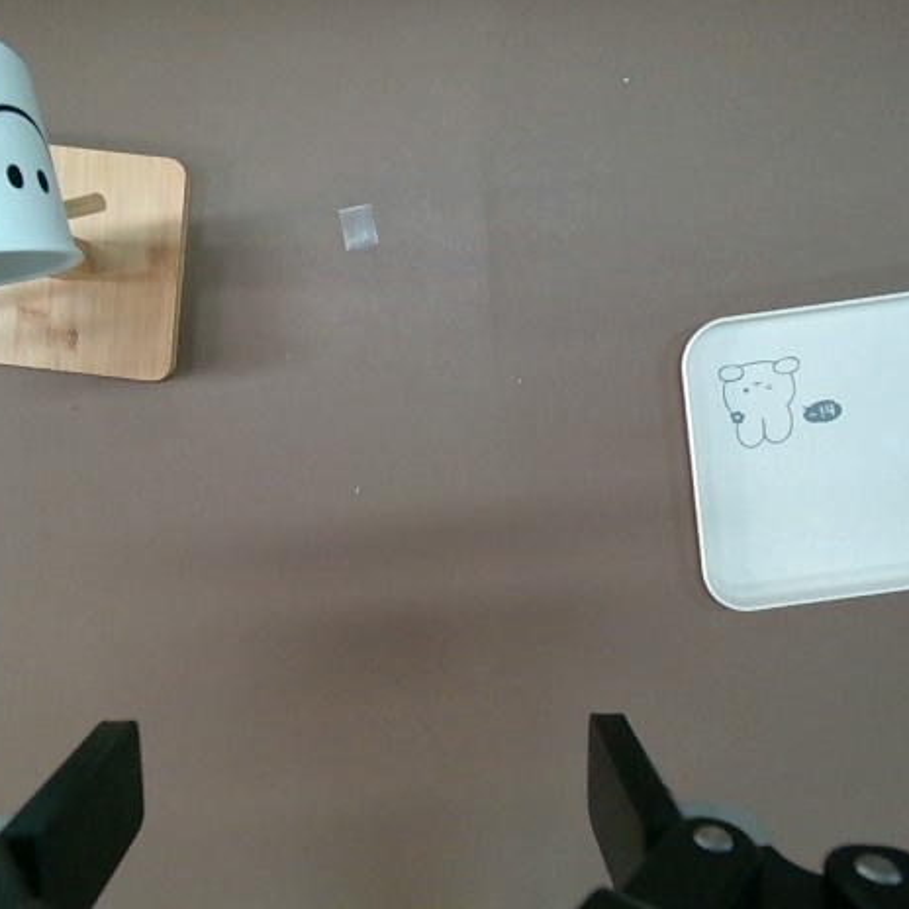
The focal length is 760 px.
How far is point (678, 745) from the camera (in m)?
0.588
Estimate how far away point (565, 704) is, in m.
0.586
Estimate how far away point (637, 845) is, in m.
0.115
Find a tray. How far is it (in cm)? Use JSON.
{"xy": [866, 428], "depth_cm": 55.4}
